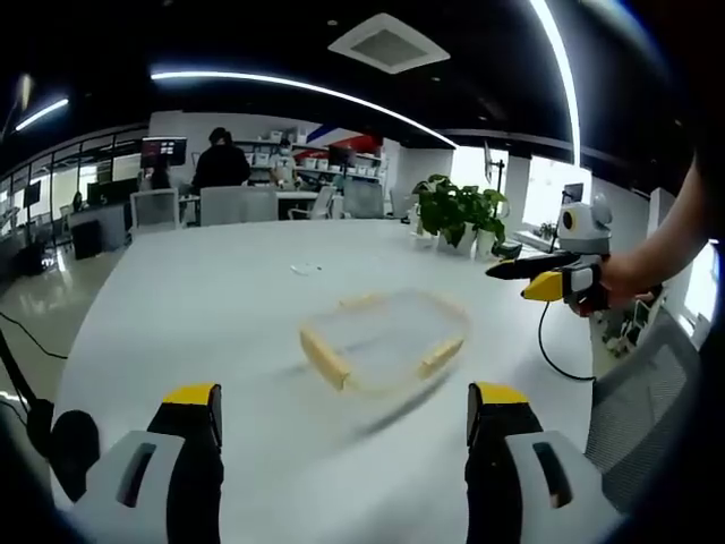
Given 40 centimetres, is the potted green plant at 454,211 nearer the camera than that?
Nope
How far away does the white table at 204,306 sit from the point where this was shot?
About 32.8 centimetres
I'd like the distance from the camera to the person at 220,164.
About 185.7 centimetres
From this vantage point, how far off is pixel 304,375?
About 23.9 centimetres
